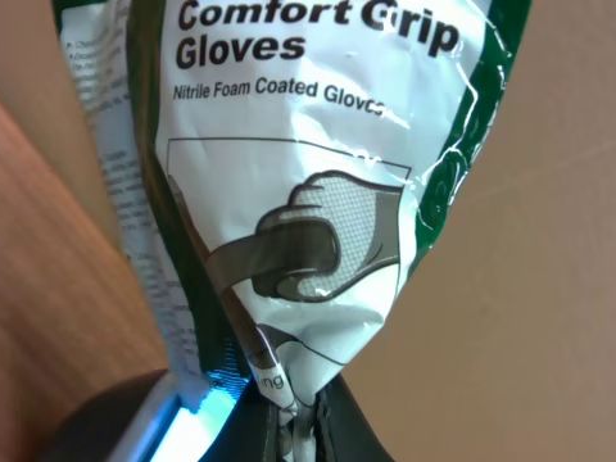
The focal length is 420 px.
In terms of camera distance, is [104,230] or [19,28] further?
[104,230]

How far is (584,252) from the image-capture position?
249mm

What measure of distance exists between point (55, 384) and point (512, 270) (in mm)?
267

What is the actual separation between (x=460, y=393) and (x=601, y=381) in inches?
3.66

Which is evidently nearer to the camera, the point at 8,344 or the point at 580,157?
the point at 8,344

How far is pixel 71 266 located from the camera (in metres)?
0.24

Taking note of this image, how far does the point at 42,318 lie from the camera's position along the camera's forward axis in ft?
0.71

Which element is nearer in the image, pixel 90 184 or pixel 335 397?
pixel 335 397

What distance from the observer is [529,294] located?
0.27 m

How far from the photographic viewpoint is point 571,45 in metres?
0.20

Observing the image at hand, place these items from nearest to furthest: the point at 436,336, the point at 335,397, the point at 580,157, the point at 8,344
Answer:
the point at 335,397, the point at 8,344, the point at 580,157, the point at 436,336

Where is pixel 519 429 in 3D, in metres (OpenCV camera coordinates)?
(0.161, 0.151, 0.318)

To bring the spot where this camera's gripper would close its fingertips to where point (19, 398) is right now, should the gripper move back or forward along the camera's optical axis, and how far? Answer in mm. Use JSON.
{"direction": "forward", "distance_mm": 96}

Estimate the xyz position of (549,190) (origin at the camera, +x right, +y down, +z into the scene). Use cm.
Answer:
(13.6, -2.3, 23.5)

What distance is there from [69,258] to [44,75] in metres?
0.11

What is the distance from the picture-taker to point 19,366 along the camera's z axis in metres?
0.20

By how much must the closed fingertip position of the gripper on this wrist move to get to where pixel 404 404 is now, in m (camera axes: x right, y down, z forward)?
(0.077, 0.100, 0.228)

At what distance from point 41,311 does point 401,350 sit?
0.749 ft

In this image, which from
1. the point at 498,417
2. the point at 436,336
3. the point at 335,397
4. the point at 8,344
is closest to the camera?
the point at 335,397

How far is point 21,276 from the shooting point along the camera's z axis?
0.702ft

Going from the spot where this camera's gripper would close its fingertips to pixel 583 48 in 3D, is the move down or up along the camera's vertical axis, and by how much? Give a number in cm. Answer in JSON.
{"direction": "up", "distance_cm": 12.3}

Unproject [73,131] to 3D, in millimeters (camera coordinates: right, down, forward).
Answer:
(-146, -62, 254)

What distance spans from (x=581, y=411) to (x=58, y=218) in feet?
1.25

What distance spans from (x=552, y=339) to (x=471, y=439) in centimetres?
11.1

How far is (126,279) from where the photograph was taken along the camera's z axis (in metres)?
0.28

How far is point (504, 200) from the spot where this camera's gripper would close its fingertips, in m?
0.19

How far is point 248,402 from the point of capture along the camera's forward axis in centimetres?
7.2
